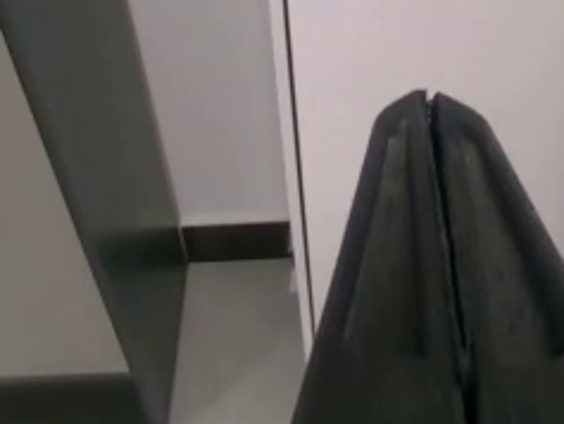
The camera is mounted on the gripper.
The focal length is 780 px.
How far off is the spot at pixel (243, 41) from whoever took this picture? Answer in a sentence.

I'd estimate 83.6 cm.

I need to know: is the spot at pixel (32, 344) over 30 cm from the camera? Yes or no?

yes

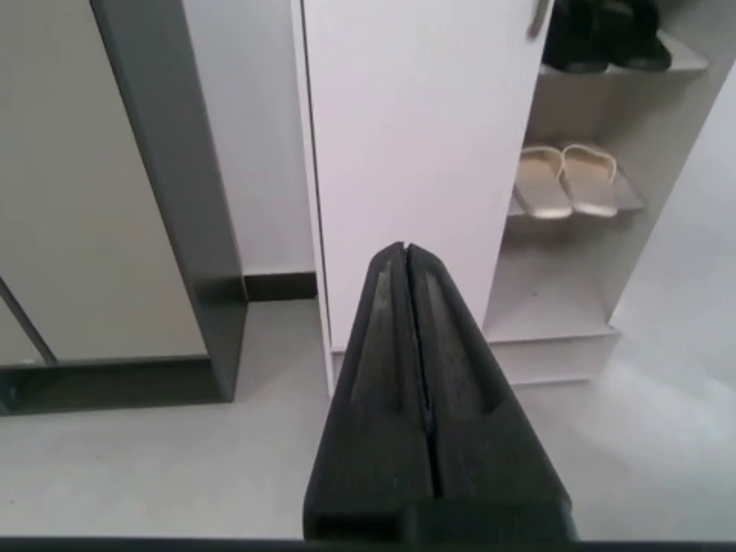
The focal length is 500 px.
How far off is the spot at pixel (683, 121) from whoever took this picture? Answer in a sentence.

I'd estimate 61.9 cm.

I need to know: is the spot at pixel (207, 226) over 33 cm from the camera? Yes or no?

yes

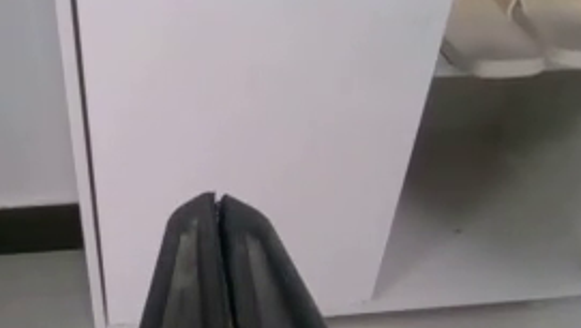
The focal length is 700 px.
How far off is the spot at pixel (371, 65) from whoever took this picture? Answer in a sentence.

I'd estimate 48.9 cm.

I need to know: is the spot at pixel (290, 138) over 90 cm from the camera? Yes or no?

no

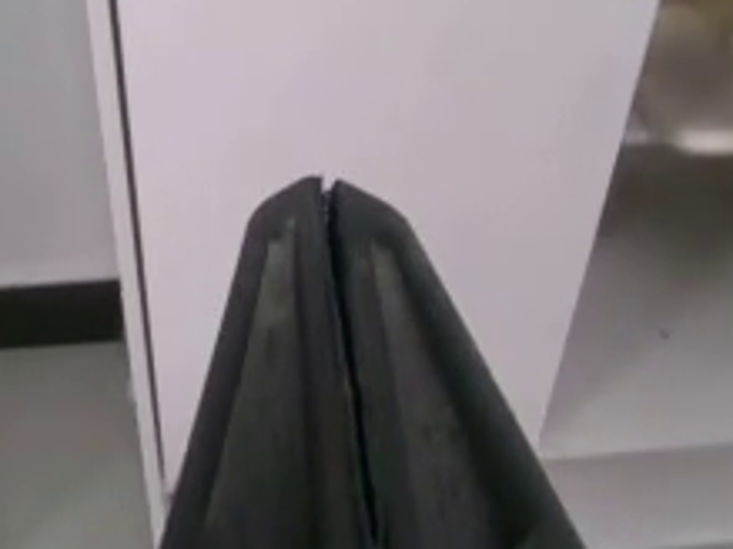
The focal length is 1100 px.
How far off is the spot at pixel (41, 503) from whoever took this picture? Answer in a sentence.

I'd estimate 79.5 cm.

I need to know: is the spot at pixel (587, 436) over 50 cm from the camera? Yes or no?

yes

